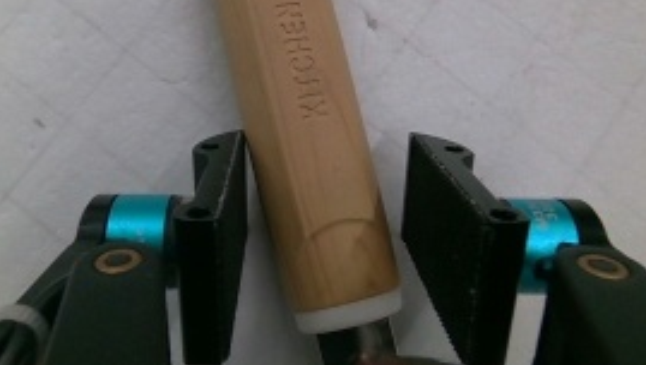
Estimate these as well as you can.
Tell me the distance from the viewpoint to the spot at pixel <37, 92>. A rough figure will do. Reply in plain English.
The photo places the spot at pixel <37, 92> at a depth of 11 cm.
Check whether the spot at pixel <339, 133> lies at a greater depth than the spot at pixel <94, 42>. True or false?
False
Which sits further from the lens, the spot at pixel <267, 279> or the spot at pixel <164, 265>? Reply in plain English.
Of the spot at pixel <164, 265> and the spot at pixel <267, 279>, the more distant from the viewpoint is the spot at pixel <267, 279>.
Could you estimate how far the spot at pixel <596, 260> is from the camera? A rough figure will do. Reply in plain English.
In camera coordinates, the spot at pixel <596, 260> has a depth of 7 cm.
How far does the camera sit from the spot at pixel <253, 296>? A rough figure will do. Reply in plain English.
The z-distance from the camera to the spot at pixel <253, 296> is 11 cm.
